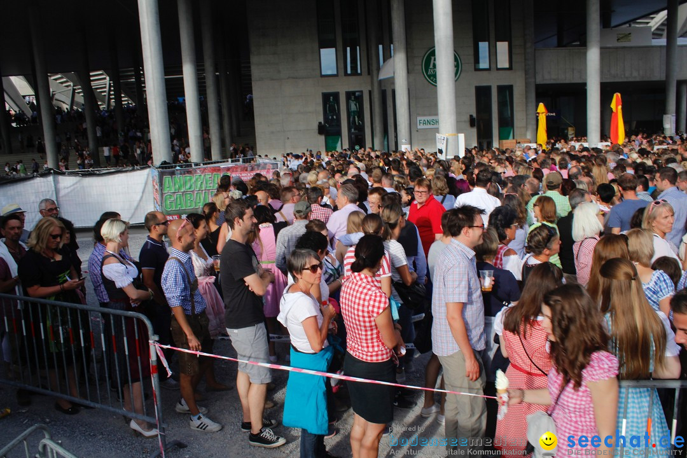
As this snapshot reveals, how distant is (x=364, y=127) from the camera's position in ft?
107

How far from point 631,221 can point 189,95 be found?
2220cm

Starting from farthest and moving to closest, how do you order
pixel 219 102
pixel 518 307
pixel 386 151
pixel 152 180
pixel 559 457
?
pixel 219 102 → pixel 386 151 → pixel 152 180 → pixel 518 307 → pixel 559 457

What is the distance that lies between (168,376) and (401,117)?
858 inches

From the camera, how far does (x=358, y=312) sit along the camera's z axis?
4.09 m

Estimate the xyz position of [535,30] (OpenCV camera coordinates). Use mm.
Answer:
(16167, -16756, 48781)

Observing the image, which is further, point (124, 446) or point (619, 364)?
point (124, 446)

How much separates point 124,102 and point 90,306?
263 ft

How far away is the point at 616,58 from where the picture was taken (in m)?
35.5

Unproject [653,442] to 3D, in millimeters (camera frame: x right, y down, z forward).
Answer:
(1753, 1206, 3271)

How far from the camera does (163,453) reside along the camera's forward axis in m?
4.75

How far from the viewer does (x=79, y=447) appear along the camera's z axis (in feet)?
16.8

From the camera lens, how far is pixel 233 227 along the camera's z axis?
5.16 metres

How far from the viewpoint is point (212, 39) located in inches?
1218

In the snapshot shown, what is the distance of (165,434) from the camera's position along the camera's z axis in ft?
17.0

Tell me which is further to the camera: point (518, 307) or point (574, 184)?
point (574, 184)

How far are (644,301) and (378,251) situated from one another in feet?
5.82

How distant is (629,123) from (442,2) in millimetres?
35170

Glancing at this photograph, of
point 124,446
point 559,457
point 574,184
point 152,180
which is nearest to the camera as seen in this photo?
point 559,457

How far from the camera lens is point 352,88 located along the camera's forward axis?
32.1 meters

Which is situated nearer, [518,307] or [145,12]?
[518,307]

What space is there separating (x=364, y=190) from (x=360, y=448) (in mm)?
5407

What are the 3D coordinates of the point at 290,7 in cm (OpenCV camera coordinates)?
(-282, -1175, 3075)
